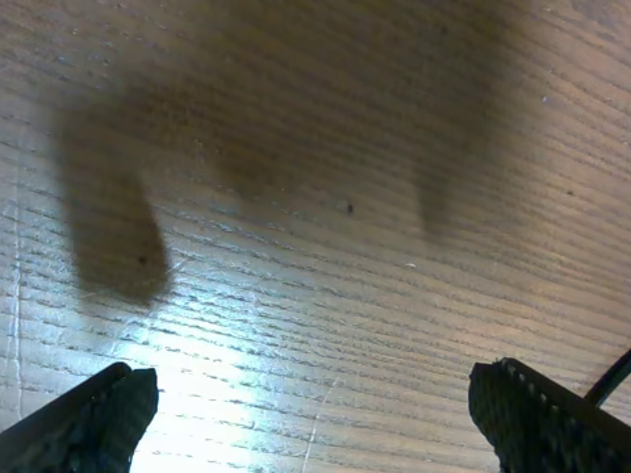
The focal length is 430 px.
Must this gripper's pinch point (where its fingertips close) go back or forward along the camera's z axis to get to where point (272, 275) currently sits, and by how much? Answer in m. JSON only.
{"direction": "forward", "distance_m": 0.023}

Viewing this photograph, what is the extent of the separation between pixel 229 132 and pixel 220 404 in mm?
79

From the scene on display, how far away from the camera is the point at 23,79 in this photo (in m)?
0.092

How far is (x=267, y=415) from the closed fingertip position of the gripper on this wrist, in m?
0.045

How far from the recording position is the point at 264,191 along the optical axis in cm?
11.1

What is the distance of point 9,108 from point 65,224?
28 mm

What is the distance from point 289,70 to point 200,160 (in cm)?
3.1

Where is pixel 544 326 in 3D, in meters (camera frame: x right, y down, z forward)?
(0.081, 0.032, 0.150)

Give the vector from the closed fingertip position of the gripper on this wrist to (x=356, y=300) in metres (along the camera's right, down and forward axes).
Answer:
(0.014, -0.015, 0.032)

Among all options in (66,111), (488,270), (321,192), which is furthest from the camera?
(488,270)

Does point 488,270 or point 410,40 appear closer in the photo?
point 410,40

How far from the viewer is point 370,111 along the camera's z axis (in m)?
0.112

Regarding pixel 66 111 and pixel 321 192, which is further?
pixel 321 192

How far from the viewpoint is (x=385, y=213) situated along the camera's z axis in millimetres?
122

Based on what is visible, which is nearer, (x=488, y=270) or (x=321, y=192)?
(x=321, y=192)

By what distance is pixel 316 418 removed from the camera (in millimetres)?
137

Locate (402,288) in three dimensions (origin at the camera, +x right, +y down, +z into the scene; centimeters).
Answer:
(2.7, 1.6, 13.0)

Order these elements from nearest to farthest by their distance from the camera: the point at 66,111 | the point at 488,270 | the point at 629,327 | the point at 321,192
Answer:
the point at 66,111
the point at 321,192
the point at 488,270
the point at 629,327

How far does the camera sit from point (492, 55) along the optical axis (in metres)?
0.116

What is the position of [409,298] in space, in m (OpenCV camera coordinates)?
(0.029, 0.019, 0.132)

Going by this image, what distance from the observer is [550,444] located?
2.69 inches

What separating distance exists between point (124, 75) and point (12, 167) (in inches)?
1.29

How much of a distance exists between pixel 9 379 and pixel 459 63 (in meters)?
0.145

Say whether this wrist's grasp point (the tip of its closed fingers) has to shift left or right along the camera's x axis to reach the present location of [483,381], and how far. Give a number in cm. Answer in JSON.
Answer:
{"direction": "right", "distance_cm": 3.7}

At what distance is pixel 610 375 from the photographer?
0.165 m

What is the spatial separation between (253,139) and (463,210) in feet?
0.215

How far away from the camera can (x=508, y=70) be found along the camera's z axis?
119mm
